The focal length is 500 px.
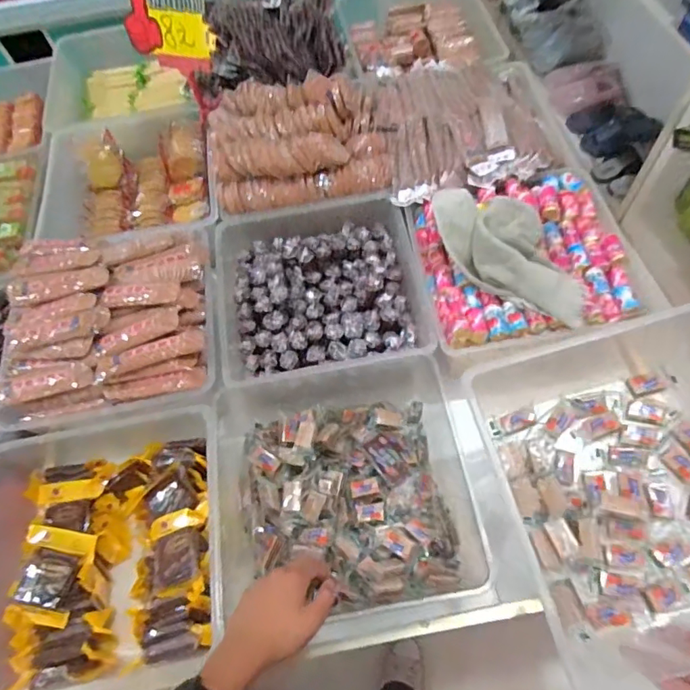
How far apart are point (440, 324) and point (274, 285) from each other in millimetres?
266

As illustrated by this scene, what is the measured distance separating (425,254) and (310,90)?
31.8cm

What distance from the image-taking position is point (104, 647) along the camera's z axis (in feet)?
2.109

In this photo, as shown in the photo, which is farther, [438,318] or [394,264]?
[394,264]

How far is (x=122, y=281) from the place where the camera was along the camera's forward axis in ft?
2.384

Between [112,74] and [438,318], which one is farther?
[112,74]

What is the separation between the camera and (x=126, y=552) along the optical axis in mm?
722

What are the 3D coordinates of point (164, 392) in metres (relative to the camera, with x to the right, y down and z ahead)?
(-0.242, 0.063, 0.684)

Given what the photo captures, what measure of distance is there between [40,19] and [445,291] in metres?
1.217

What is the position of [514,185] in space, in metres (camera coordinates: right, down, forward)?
(0.258, -0.243, 0.757)

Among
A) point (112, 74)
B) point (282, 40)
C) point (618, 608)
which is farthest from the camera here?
point (112, 74)

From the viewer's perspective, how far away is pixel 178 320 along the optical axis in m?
0.697

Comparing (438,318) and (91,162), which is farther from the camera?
(91,162)

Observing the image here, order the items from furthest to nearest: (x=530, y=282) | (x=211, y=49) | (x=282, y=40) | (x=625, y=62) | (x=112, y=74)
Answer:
1. (x=625, y=62)
2. (x=112, y=74)
3. (x=282, y=40)
4. (x=211, y=49)
5. (x=530, y=282)

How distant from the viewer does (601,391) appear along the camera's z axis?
605 mm

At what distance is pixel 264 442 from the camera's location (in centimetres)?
70.0

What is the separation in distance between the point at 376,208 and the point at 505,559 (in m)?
0.543

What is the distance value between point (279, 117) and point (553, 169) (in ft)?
1.409

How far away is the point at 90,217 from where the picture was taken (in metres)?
0.890

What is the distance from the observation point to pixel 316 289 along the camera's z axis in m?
0.826

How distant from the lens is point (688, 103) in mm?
1176

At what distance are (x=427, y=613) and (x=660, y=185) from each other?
4.397ft

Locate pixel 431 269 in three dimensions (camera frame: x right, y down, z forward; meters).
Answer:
(0.127, -0.110, 0.732)
